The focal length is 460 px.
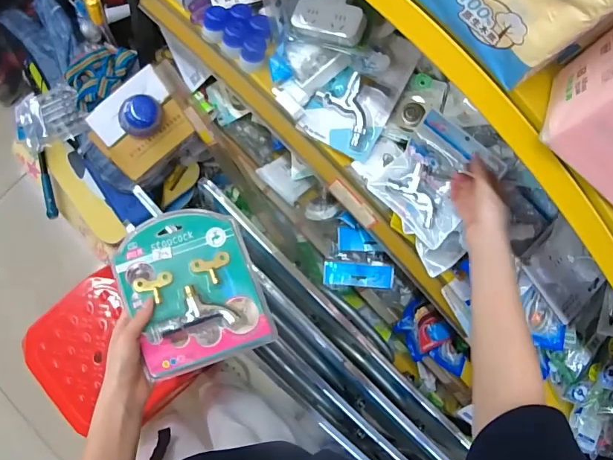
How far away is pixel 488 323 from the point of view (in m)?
0.424

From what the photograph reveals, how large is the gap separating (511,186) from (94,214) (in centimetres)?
87.2

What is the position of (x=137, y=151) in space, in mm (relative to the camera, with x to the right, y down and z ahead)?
(-336, -161, 862)

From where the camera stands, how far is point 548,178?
1.197 ft

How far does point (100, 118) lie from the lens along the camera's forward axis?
0.844 metres

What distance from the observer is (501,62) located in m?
0.336

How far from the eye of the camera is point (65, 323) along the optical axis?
0.801m

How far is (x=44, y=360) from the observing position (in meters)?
0.775

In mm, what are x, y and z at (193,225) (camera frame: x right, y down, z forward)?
(-126, -6, 500)

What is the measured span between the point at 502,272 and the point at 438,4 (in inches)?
10.85

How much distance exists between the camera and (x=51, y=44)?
96.2 centimetres

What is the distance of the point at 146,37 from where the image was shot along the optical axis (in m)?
0.858

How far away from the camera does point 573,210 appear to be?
1.195 feet

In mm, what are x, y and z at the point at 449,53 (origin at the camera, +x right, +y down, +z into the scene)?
(122, -152, 356)

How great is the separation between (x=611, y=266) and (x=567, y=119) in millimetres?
157
